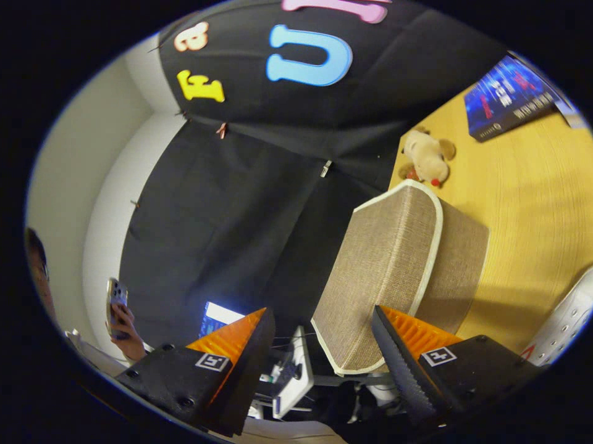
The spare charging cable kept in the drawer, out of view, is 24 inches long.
From the surface at x=283, y=199, how far is the surface at x=310, y=241 (mm)? Answer in a sentence.
The surface at x=283, y=199 and the surface at x=310, y=241 sit about 293 mm from each other.

Is the camera more than 100 mm away from the surface at x=483, y=248? Return a boolean.
true

Camera distance of the surface at x=348, y=201 (mm)? Answer in a sentence.
In this image, the depth of the surface at x=348, y=201 is roughly 1025 mm.

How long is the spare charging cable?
24 inches

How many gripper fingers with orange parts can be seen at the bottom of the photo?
Two fingers

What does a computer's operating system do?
It manages the computer's hardware and lets other programs run on it.

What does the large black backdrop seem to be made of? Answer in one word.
Fabric

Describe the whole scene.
A wide, round view shows a beige storage box, a small plush toy and a dark blue book or box on a yellowish tabletop. Behind the table hangs a black backdrop with colourful letters on it. A person holding up a phone is partly visible at the left.

